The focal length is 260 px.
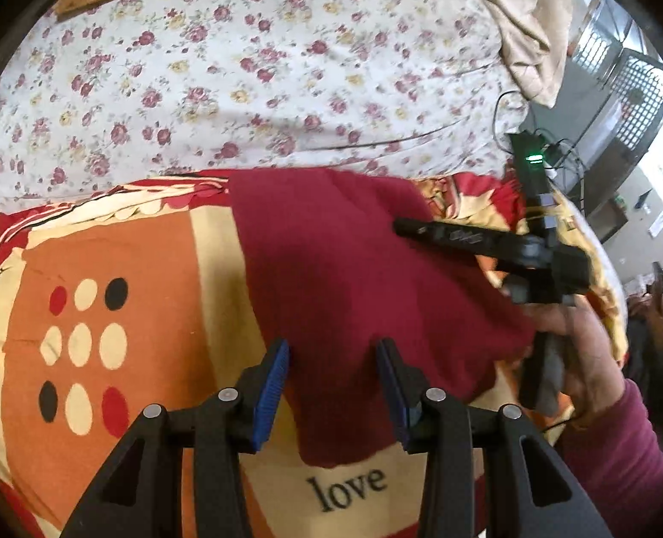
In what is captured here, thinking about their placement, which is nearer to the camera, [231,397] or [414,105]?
[231,397]

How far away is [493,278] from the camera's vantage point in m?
0.32

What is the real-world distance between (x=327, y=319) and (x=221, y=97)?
11.94 inches

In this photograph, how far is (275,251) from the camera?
166 mm

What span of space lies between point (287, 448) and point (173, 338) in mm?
112

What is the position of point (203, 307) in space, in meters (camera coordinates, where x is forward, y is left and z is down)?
(0.187, 0.100, 0.029)

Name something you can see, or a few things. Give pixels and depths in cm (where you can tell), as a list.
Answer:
- maroon garment (356,282)
- floral sheet (250,86): 26.9 cm

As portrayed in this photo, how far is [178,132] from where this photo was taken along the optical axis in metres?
0.25

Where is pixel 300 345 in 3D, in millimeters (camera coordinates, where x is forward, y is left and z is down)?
(133, 16, 40)

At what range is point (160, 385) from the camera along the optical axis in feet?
0.45

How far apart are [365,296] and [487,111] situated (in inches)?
23.25

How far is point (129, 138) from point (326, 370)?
34.7 centimetres

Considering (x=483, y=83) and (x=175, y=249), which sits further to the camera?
(x=483, y=83)

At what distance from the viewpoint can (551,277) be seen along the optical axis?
12.3cm

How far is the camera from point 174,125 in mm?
246

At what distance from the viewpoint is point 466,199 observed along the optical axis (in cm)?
40.0

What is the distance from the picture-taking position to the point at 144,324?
0.16 m

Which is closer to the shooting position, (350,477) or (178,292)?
(350,477)
